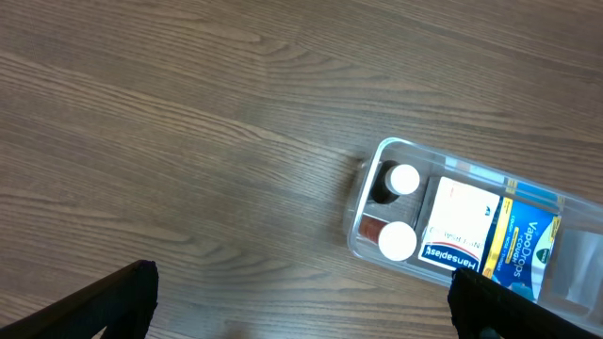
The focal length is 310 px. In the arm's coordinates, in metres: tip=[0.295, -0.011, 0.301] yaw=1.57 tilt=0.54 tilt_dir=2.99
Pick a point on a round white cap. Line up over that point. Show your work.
Round white cap: at (397, 241)
Going straight down, the gripper lands at: (281, 214)
Error right in the image ~ 0.100 m
Error up in the image ~ -0.014 m
Image right, in the arm's axes = (cos(yaw), sin(yaw)) = (cos(1.57), sin(1.57)) = (0.001, 1.000)
Image up, in the arm's axes = (-sin(yaw), cos(yaw)) = (-1.000, 0.001)
Move = error right * image right + error up * image up = 0.100 * (0.001, 1.000) + (-0.014) * (-1.000, 0.001) = (0.014, 0.100) m
Target = tip + move = (0.295, -0.011) + (0.014, 0.100) = (0.309, 0.089) m
Length of the move = sqrt(0.014**2 + 0.100**2) = 0.101 m
Lined up to begin with (within 0.02 m)? 0.101 >= 0.02, so no
